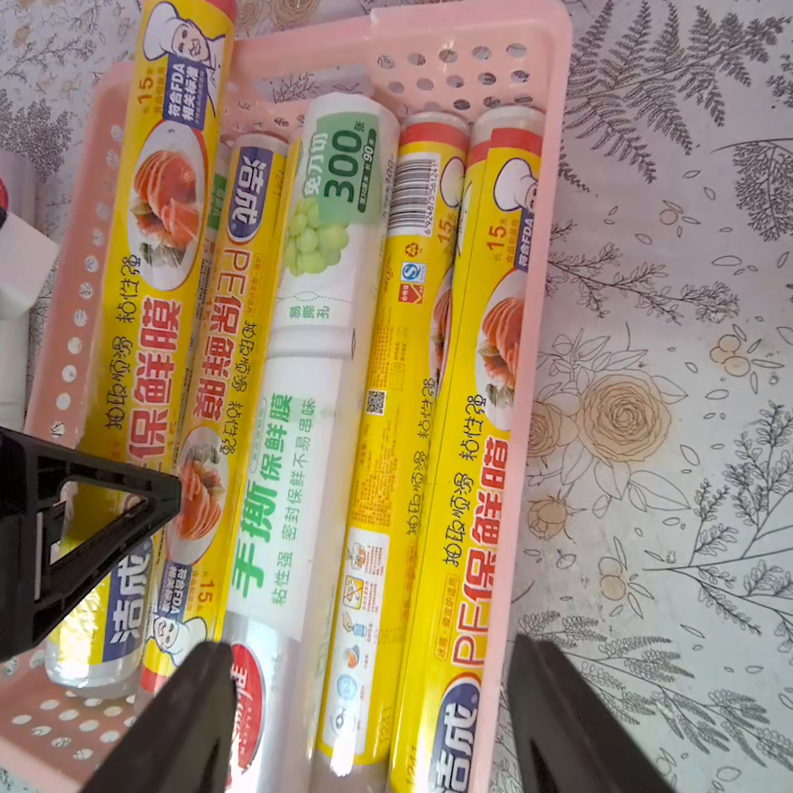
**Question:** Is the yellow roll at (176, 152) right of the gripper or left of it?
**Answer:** left

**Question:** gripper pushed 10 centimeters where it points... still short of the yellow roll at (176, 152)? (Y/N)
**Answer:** Y

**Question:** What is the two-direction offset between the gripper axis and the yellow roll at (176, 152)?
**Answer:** 9.0 centimeters to the left, then 6.3 centimeters up

